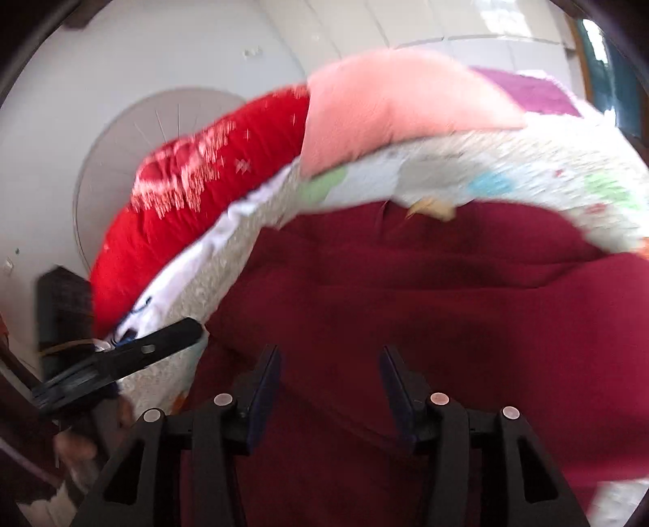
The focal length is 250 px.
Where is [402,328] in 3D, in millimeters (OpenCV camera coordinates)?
(46, 25, 143)

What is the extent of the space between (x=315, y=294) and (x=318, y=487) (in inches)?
5.24

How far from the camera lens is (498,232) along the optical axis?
0.15 m

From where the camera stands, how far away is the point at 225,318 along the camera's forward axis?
0.686 ft

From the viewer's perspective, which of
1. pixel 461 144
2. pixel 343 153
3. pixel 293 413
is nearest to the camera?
pixel 293 413

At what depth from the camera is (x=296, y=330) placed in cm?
17.2

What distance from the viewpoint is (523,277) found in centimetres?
12.3

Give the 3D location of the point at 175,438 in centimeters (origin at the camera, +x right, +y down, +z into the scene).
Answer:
(-4.9, 5.0, 6.1)

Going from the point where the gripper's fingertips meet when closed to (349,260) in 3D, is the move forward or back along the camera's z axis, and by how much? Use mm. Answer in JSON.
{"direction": "forward", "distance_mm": 71}

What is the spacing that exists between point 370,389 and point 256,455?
82mm

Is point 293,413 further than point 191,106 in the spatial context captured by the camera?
No

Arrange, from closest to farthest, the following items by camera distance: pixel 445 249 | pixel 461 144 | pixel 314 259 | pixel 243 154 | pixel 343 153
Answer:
pixel 445 249, pixel 314 259, pixel 461 144, pixel 343 153, pixel 243 154

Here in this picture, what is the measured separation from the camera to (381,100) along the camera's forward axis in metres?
0.28

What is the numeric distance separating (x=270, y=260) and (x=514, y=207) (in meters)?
0.23

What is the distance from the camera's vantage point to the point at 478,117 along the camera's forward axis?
0.25m

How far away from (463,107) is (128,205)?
68.4cm

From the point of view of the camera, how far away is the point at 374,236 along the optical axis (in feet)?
0.69

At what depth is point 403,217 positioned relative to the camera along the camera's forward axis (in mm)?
212

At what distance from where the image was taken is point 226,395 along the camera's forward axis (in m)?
0.08

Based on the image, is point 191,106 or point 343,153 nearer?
point 343,153

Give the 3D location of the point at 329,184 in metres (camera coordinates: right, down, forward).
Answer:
(0.006, -0.144, 0.332)

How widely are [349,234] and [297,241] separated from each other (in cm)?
5.2

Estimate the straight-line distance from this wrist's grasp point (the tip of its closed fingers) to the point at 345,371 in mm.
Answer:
20

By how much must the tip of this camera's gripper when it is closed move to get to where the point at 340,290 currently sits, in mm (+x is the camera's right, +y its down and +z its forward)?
(10, -34, 54)

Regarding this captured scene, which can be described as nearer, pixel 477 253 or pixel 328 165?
pixel 477 253

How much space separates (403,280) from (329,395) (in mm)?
90

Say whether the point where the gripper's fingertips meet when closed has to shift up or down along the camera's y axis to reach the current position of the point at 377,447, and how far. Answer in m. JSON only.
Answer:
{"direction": "down", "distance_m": 0.044}
